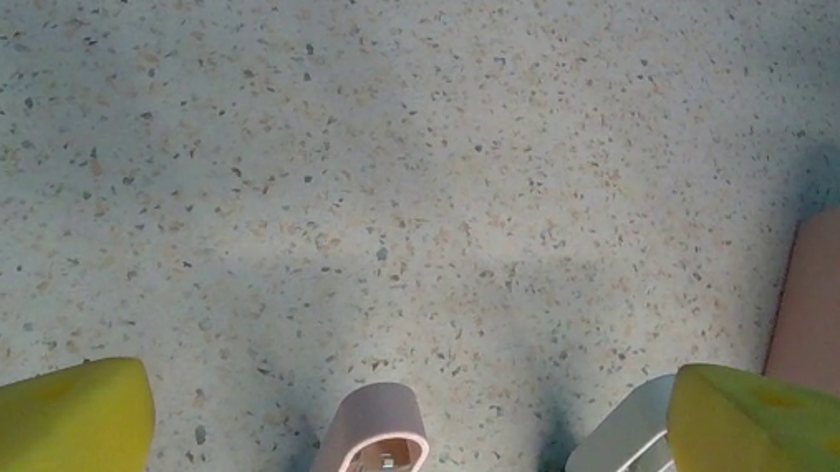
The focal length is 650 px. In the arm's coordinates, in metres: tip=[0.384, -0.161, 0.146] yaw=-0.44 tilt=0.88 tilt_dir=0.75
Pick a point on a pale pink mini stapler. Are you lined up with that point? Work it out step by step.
Pale pink mini stapler: pixel (365, 459)
Where the gripper would land if it went straight down: (243, 384)
Error right in the image ~ 0.022 m
Error up in the image ~ -0.018 m
Image right, in the arm's axes = (cos(yaw), sin(yaw)) = (cos(-0.44), sin(-0.44)) = (0.905, -0.426)
Image up, in the arm's axes = (-sin(yaw), cos(yaw)) = (0.426, 0.905)
Move = error right * image right + error up * image up = 0.022 * (0.905, -0.426) + (-0.018) * (0.426, 0.905) = (0.012, -0.026) m
Target = tip + move = (0.384, -0.161) + (0.012, -0.026) = (0.396, -0.187) m
Distance to move = sqrt(0.012**2 + (-0.026)**2) = 0.029 m
Lined up (within 0.02 m)? 0.029 >= 0.02, so no
